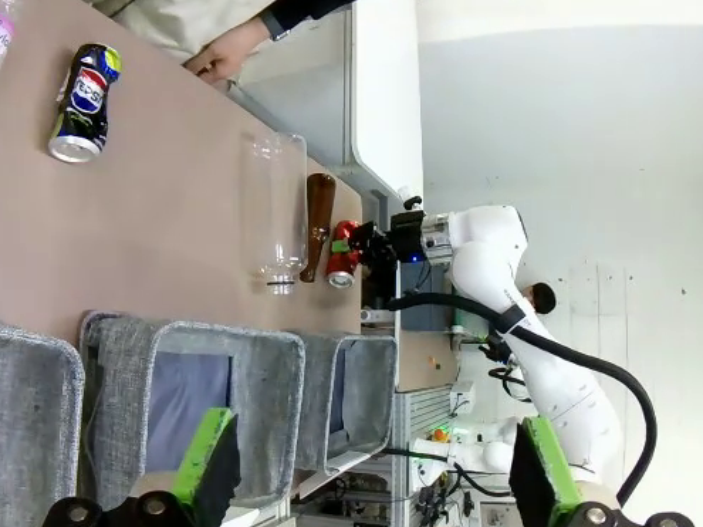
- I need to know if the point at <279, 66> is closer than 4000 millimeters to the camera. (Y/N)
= Y
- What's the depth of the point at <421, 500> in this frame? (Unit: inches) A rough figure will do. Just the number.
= 84
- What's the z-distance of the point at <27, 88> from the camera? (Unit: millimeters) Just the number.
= 398
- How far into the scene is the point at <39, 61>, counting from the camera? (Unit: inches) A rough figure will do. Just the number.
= 16
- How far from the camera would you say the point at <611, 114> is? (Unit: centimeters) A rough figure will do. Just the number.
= 234
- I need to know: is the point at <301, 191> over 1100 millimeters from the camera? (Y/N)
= N
